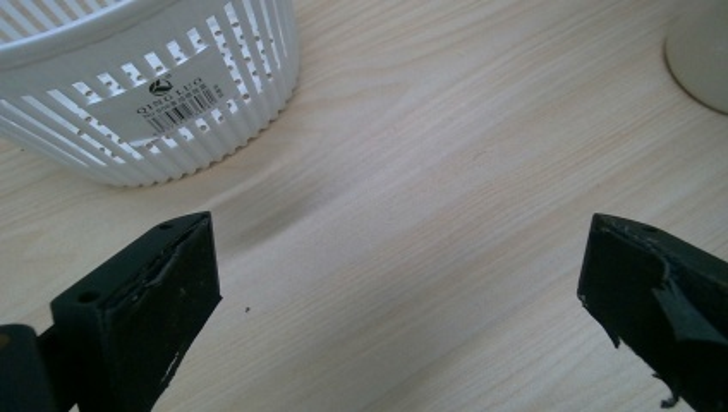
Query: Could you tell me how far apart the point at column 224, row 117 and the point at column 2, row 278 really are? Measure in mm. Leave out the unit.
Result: 136
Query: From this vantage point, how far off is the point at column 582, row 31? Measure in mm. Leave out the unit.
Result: 226
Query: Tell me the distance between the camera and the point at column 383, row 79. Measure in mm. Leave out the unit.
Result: 217
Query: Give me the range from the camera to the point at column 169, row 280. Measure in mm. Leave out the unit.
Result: 71
